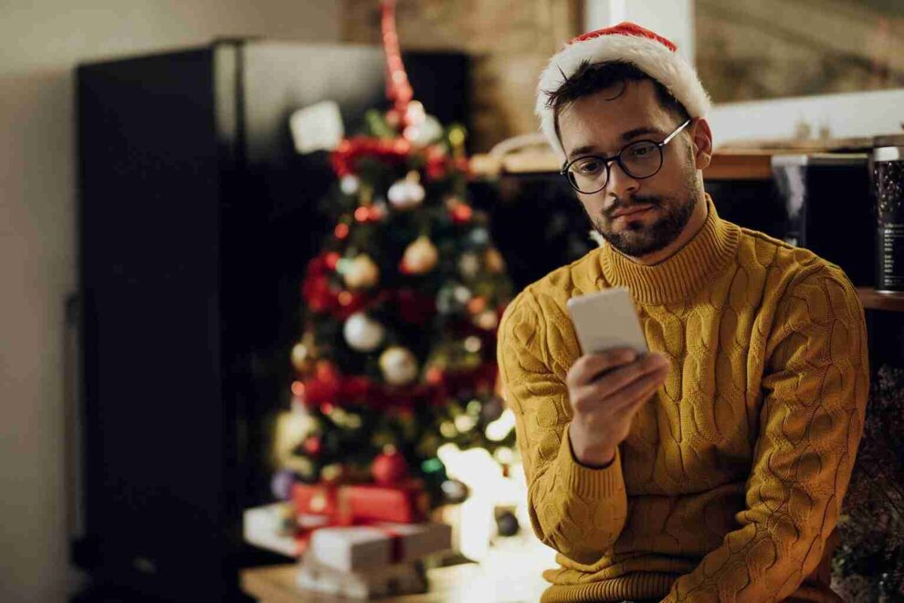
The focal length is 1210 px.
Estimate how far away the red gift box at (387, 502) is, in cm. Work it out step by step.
Edge pixels: (337, 504), (427, 504)
Actual size ≈ 22.8 cm
Size in pixels = 427 - 337 = 90 px
Depth = focal length * actual size / size in pixels = 1210 * 22.8 / 90 = 306.5 cm
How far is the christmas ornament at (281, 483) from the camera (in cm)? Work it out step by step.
Edge pixels: (283, 469), (283, 501)
Actual size ≈ 8.4 cm
Size in pixels = 501 - 469 = 32 px
Depth = focal length * actual size / size in pixels = 1210 * 8.4 / 32 = 317.6 cm
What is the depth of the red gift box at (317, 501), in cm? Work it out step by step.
Edge pixels: (291, 498), (337, 498)
Actual size ≈ 12.0 cm
Size in pixels = 337 - 291 = 46 px
Depth = focal length * actual size / size in pixels = 1210 * 12.0 / 46 = 315.7 cm
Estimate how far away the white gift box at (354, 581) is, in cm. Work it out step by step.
Edge pixels: (295, 576), (428, 584)
Actual size ≈ 32.9 cm
Size in pixels = sqrt((428 - 295)^2 + (584 - 576)^2) = 133 px
Depth = focal length * actual size / size in pixels = 1210 * 32.9 / 133 = 299.3 cm
